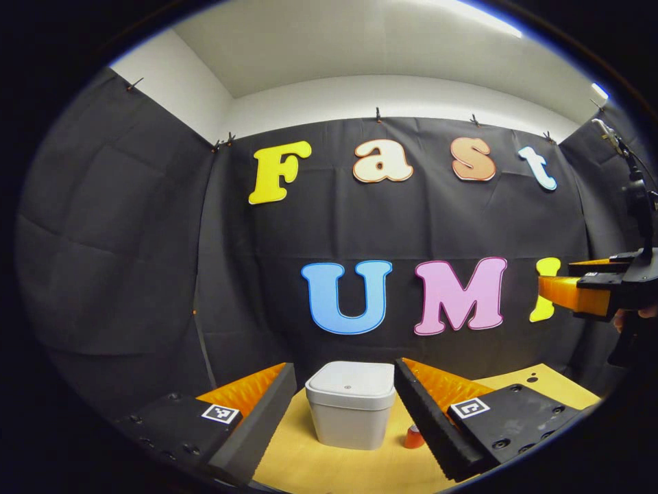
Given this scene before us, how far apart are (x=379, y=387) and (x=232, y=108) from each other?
6.328 feet

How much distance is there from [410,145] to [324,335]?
3.095ft

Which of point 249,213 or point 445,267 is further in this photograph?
point 249,213

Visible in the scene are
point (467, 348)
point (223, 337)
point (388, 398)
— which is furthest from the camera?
point (223, 337)

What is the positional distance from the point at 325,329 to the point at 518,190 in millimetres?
1026

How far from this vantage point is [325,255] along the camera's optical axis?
807 millimetres

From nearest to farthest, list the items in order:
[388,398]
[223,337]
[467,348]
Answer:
[388,398]
[467,348]
[223,337]

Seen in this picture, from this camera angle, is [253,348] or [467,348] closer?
[467,348]

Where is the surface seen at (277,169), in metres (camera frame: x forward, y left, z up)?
(0.900, 0.233, 0.391)

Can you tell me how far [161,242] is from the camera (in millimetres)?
637

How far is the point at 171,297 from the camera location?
644 mm

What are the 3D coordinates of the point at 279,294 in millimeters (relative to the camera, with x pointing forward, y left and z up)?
(832, 195, -212)

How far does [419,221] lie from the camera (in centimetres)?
73.2

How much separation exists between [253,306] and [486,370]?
3.481 feet

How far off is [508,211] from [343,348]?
898 mm

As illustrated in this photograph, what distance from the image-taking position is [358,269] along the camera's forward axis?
76.1 centimetres

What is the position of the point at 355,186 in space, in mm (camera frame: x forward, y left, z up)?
(820, -100, 269)

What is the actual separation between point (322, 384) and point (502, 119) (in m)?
1.50

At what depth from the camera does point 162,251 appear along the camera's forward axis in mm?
636

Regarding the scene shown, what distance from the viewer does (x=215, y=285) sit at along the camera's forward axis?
2.622ft

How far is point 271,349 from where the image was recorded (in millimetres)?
860

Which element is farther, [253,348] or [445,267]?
[253,348]

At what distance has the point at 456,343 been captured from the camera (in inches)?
25.70
